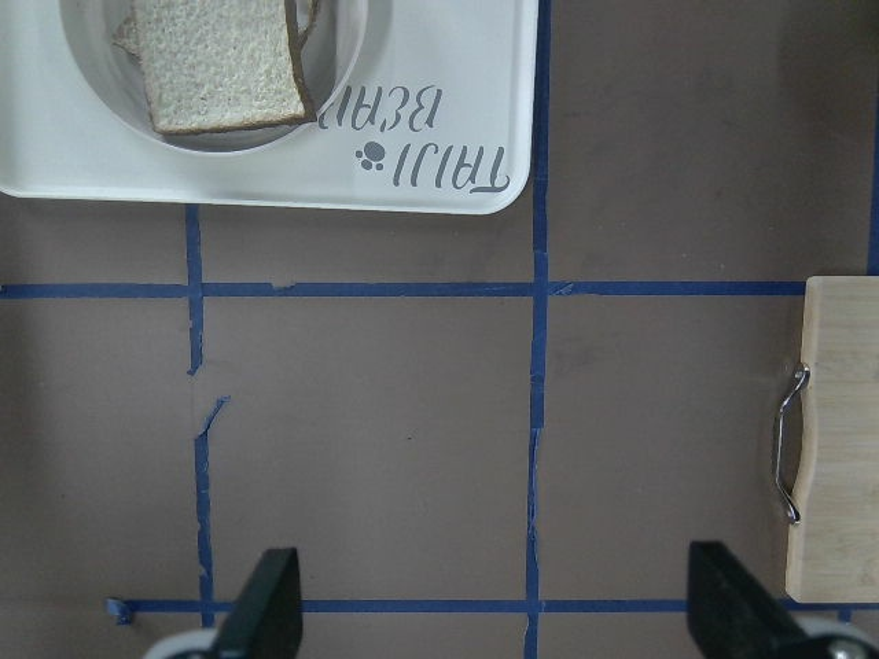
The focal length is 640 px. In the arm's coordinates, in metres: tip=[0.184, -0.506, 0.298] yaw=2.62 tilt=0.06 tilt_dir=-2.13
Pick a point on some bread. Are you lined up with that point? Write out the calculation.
Bread: at (221, 65)
Spot straight below the gripper: (459, 390)
Error right in the image ~ -0.145 m
Error up in the image ~ 0.216 m
Image right, in the arm's axes = (cos(yaw), sin(yaw)) = (cos(2.62), sin(2.62)) = (-0.867, 0.498)
Image up, in the arm's axes = (-sin(yaw), cos(yaw)) = (-0.498, -0.867)
Move = error right * image right + error up * image up = -0.145 * (-0.867, 0.498) + 0.216 * (-0.498, -0.867) = (0.018, -0.259) m
Target = tip + move = (0.184, -0.506) + (0.018, -0.259) = (0.202, -0.765) m
Length of the move = sqrt(0.018**2 + (-0.259)**2) = 0.260 m
Lined up (within 0.02 m)? 0.260 >= 0.02, so no
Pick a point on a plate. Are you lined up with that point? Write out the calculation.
Plate: at (111, 72)
Spot straight below the gripper: (459, 390)
Error right in the image ~ -0.233 m
Error up in the image ~ 0.228 m
Image right, in the arm's axes = (cos(yaw), sin(yaw)) = (cos(2.62), sin(2.62)) = (-0.867, 0.498)
Image up, in the arm's axes = (-sin(yaw), cos(yaw)) = (-0.498, -0.867)
Move = error right * image right + error up * image up = -0.233 * (-0.867, 0.498) + 0.228 * (-0.498, -0.867) = (0.088, -0.314) m
Target = tip + move = (0.184, -0.506) + (0.088, -0.314) = (0.272, -0.820) m
Length of the move = sqrt(0.088**2 + (-0.314)**2) = 0.326 m
Lined up (within 0.02 m)? 0.326 >= 0.02, so no
